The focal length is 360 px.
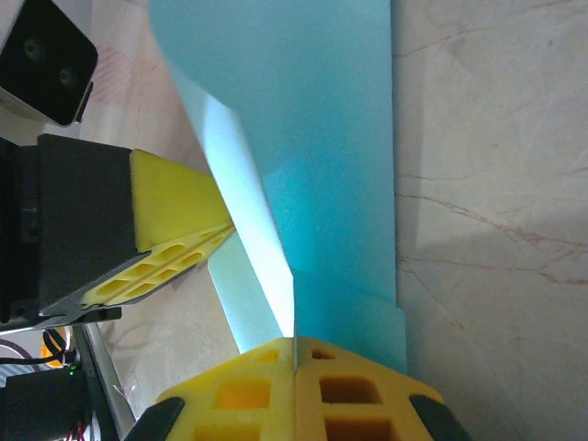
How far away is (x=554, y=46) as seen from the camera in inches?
2.41

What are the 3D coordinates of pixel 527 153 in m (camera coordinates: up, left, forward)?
(0.012, -0.042, 0.064)

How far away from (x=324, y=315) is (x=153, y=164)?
0.245 ft

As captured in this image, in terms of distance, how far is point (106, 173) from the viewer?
0.378ft

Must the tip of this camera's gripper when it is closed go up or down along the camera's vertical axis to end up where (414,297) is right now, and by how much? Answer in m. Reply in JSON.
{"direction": "up", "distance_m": 0.018}

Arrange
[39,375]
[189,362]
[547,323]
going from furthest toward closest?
[39,375]
[189,362]
[547,323]

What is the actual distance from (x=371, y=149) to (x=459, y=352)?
47 mm

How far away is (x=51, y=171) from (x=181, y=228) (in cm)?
4.5

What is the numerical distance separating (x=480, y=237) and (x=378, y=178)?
25 mm

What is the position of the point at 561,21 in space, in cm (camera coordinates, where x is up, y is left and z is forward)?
(3.4, -4.6, 6.1)

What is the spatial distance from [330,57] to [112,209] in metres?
0.079

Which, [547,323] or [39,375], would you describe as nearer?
[547,323]

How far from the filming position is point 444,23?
0.078 metres

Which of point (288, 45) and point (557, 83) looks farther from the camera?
point (288, 45)

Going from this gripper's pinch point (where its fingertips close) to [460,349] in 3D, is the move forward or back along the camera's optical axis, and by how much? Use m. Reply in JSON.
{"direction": "back", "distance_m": 0.022}

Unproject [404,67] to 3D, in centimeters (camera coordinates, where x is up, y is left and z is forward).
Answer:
(3.7, -2.7, 8.5)

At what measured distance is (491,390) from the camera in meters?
0.066

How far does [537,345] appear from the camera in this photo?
0.199 feet

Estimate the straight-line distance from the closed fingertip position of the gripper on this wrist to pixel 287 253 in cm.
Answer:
2.7

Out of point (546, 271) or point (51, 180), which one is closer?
point (546, 271)

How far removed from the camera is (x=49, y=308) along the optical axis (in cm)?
10.9

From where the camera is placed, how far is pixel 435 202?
7.7 cm

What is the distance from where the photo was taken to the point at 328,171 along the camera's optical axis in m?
0.089

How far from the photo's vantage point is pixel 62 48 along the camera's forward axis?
0.503ft

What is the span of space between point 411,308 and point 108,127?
0.365 meters

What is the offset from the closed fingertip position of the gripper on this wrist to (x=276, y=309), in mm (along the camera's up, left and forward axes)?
(9, 6, 16)

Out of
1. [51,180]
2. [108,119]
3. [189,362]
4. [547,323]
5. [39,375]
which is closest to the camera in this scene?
[547,323]
